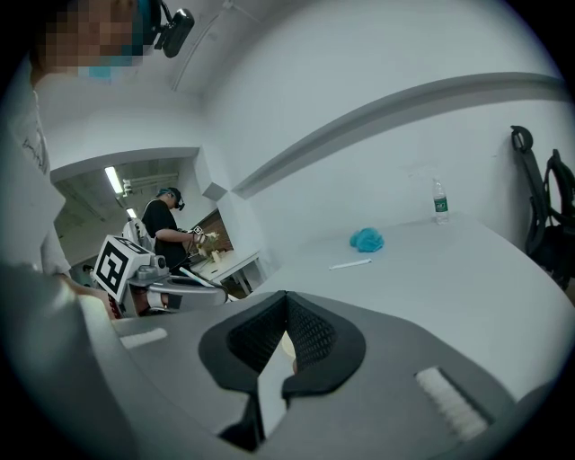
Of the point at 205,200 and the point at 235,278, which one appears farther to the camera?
the point at 235,278

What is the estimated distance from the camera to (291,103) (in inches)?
30.63

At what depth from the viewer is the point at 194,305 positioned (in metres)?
0.14

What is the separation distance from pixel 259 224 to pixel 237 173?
0.60 m

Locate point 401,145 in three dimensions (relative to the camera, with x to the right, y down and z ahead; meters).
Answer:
(0.687, -0.503, 0.605)

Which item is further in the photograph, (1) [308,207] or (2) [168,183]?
(2) [168,183]

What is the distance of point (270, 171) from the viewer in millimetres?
1219

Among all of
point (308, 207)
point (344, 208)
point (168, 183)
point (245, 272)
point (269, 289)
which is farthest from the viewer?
point (168, 183)

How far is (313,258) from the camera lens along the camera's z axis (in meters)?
0.73

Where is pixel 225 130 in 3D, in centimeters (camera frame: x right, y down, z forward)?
(-69.6, -107.5, 123.6)

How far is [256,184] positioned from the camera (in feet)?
4.52

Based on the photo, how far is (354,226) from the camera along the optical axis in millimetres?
936

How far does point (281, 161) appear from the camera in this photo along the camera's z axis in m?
1.11

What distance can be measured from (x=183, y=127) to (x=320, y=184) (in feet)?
5.59

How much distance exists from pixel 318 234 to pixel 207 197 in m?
1.45

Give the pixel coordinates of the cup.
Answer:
[287,346]

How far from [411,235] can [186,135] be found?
7.099 feet

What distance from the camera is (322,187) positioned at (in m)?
0.99
